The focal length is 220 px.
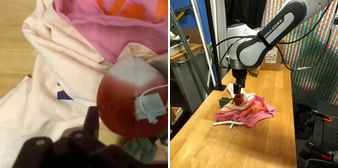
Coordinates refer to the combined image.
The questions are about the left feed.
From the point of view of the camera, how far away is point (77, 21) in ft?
0.756

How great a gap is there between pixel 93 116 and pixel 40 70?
17.4cm

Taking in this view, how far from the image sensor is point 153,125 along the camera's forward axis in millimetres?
183

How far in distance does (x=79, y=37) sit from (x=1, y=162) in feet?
0.707

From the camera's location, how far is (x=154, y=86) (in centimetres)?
18.0

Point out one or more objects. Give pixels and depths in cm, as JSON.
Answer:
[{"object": "peach t-shirt", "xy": [44, 109], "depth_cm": 29.7}, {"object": "radish", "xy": [123, 103], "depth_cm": 18.4}, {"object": "overlapping pink t-shirt", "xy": [121, 31], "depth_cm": 22.3}]

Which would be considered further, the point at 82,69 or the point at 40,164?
the point at 82,69

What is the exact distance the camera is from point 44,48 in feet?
0.830

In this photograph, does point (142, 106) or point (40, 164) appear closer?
point (40, 164)

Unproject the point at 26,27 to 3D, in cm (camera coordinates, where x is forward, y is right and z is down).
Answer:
(26.2, -6.5, -6.5)

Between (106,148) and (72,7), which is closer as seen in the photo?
(106,148)

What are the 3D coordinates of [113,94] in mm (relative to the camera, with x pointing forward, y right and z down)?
(187, 26, 9)

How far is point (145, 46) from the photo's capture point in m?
0.217

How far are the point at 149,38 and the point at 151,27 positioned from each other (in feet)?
0.039

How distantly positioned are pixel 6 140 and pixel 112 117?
0.188 metres

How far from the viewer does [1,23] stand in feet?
1.019

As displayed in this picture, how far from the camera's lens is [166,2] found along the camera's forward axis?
204 millimetres

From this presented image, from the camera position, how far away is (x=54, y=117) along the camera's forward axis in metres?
0.307
